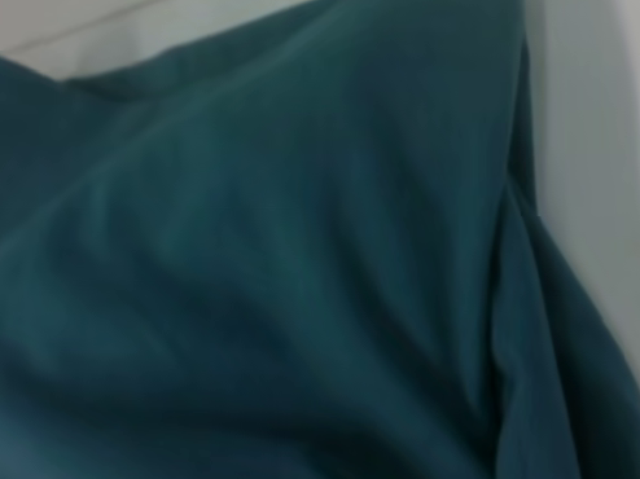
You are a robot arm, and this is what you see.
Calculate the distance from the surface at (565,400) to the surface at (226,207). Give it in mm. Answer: 116
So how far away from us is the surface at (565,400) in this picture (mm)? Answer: 225
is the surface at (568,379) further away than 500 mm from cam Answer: no
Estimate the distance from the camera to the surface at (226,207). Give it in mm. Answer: 251
